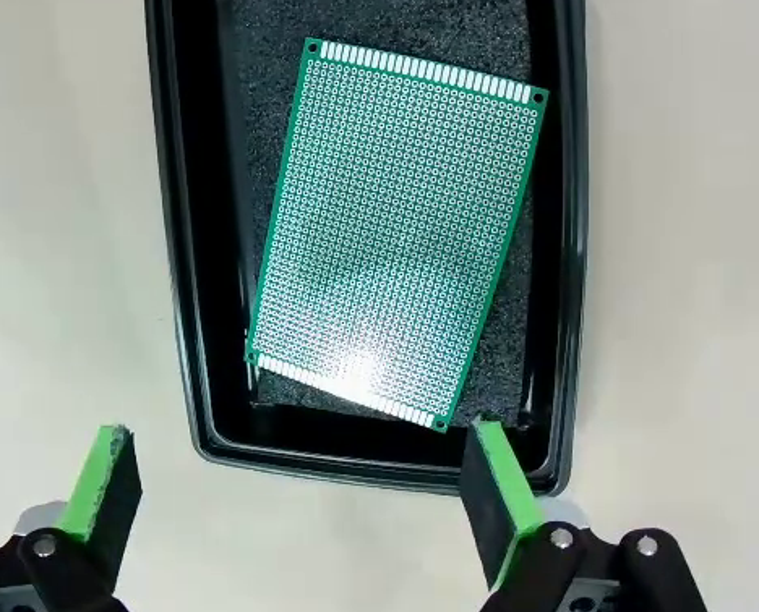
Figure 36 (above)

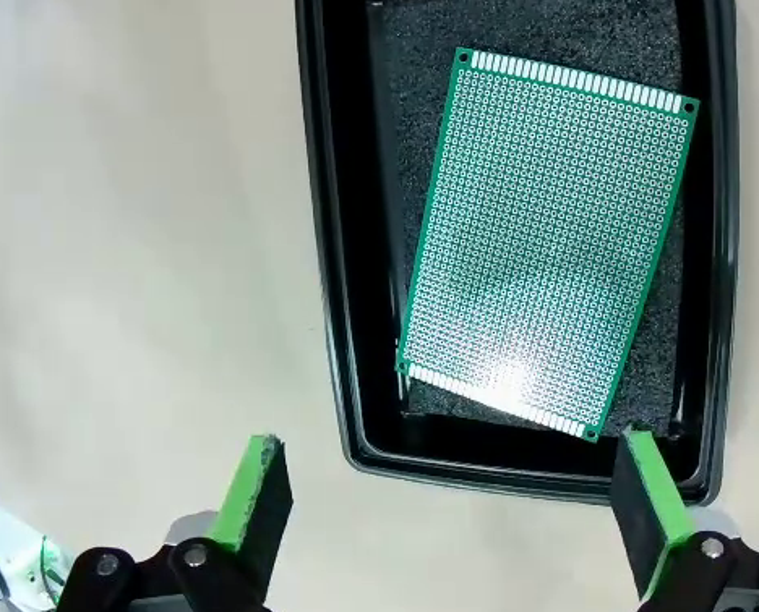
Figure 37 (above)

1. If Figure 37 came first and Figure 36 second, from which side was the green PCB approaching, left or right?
Right
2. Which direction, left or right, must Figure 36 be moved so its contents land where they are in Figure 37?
Right
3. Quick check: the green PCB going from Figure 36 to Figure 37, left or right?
Right
